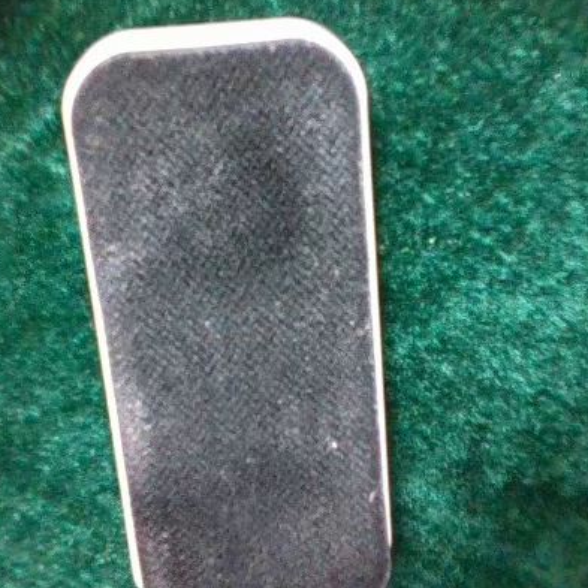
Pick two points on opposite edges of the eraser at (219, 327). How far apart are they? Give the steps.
Real size ≈ 5.5 cm
Edge pixels: (98, 337), (380, 315)
Apparent size = √((380 − 98)² + (337 − 315)²) = 283 px
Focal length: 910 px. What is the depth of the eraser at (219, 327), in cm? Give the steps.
Distance from the camera = focal length × real size ÷ apparent size = 910 × 5.5 ÷ 283 = 17.7 cm
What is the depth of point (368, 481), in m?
0.187
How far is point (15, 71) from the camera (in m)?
0.189
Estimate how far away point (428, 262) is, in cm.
20.9
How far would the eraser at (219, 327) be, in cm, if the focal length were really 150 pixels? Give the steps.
Distance from the camera = focal length × real size ÷ apparent size = 150 × 5.5 ÷ 283 = 2.9 cm
